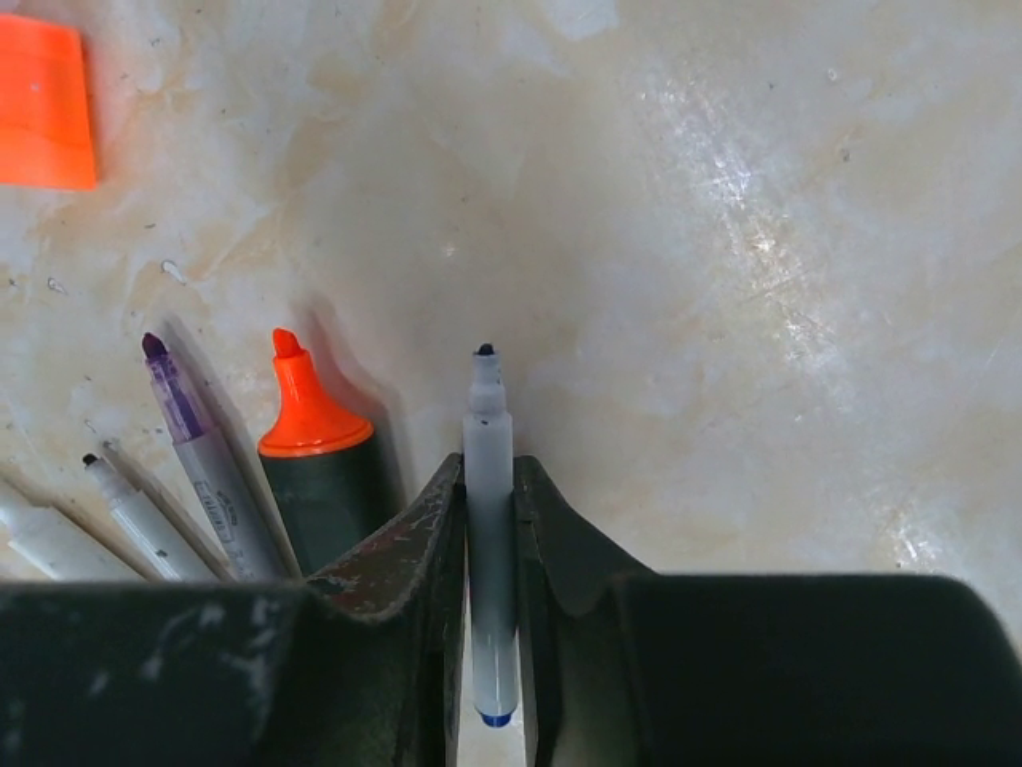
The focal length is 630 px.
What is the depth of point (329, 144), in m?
0.130
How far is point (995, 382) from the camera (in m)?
0.135
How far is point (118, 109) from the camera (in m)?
0.131
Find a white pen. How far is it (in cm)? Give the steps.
Location: (487, 419)
Endpoints: (485, 344), (495, 726)
Apparent span = √((495 - 485)² + (726 - 344)²) = 382 px
True span ≈ 8.4 cm
Distance from the camera = focal length · true span / apparent span = 630 · 8.4 / 382 = 13.9 cm
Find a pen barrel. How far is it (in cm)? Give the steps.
Location: (336, 499)
Endpoints: (281, 516), (387, 480)
Apparent span = √((387 - 281)² + (516 - 480)²) = 112 px
True span ≈ 2.6 cm
Distance from the camera = focal length · true span / apparent span = 630 · 2.6 / 112 = 14.6 cm
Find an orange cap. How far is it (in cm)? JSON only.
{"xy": [43, 111], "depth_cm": 12.2}
